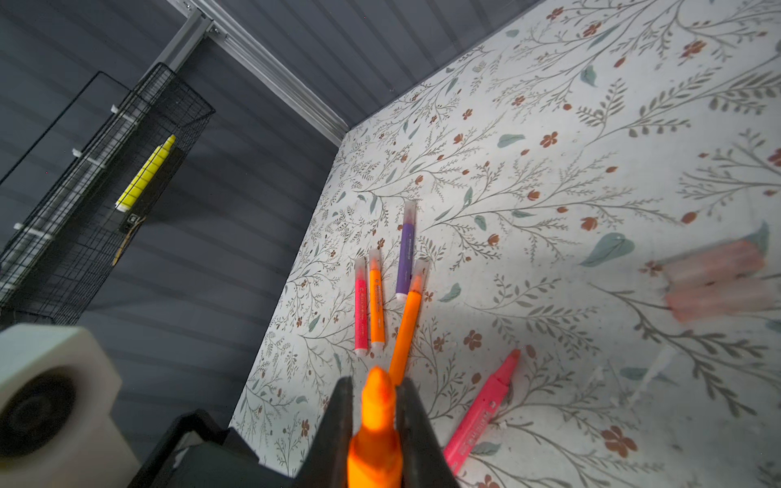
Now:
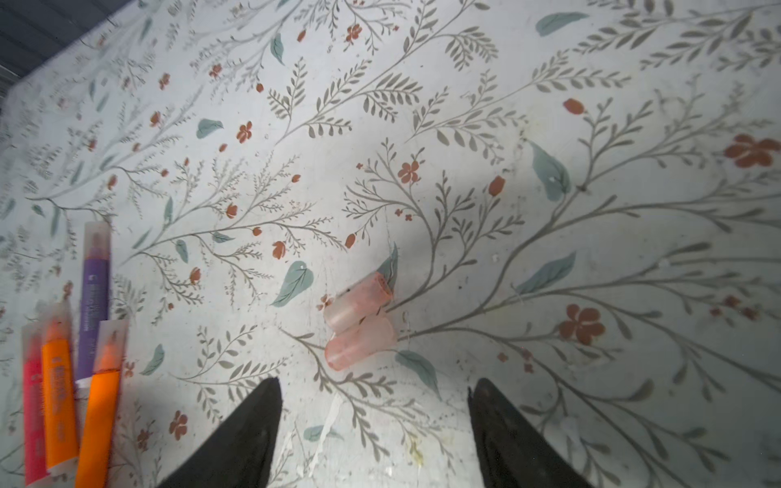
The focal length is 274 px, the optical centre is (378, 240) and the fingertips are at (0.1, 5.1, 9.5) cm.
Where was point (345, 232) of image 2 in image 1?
[681, 210]
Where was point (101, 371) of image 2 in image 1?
[413, 291]
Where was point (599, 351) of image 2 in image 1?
out of view
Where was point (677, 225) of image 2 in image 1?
out of view
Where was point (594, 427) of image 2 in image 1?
out of view
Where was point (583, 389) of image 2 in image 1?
out of view
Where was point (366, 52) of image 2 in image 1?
[713, 61]
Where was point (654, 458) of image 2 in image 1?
out of view
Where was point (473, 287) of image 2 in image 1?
out of view
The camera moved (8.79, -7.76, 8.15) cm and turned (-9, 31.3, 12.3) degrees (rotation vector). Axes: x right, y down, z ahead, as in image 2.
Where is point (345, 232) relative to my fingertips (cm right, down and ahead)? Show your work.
In image 1: (681, 210)
Lens distortion: small
Corrected for the turn = (681, 210) rotated by (9, -31.3, -12.3) degrees = (453, 147)
Parallax in x = 453 − 345 = 108 px
Pixels from centre = 453 − 378 = 75 px
Depth = (focal length × move right − pixels from centre × move ahead) ÷ parallax = (274 × 8.79 − 75 × 8.15) ÷ 108 = (2408.46 − 611.25) ÷ 108 = 1797.21 ÷ 108 = 16.6 cm
Right of the camera = (x − centre x) × depth ÷ focal length = (345 − 378) × 16.6 ÷ 274 = -2.0 cm
Down from the camera = (y − centre y) × depth ÷ focal length = (232 − 240) × 16.6 ÷ 274 = -0.5 cm
From the fingertips = (right, down, depth) − fingertips = (-2.0, -0.5, 16.6) − (0.1, 5.1, 9.5) = (-2.1, -5.6, 7.1) cm
If I closed now, would that point be between the fingertips? no
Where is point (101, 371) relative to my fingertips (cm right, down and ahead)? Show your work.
In image 1: (413, 291)
Lens distortion: small
Corrected for the turn = (413, 291) rotated by (9, -31.3, -12.3) degrees = (264, 257)
Parallax in x = 264 − 101 = 163 px
Pixels from centre = 264 − 378 = -114 px
Depth = (focal length × move right − pixels from centre × move ahead) ÷ parallax = (274 × 8.79 − (-114) × 8.15) ÷ 163 = (2408.46 − (-929.1)) ÷ 163 = 3337.56 ÷ 163 = 20.5 cm
Right of the camera ≈ -20.8 cm
Down from the camera ≈ 9.3 cm
From the fingertips = (right, down, depth) − fingertips = (-20.8, 9.3, 20.5) − (0.1, 5.1, 9.5) = (-20.9, 4.2, 11.0) cm
If I closed now, would that point be between the fingertips? no
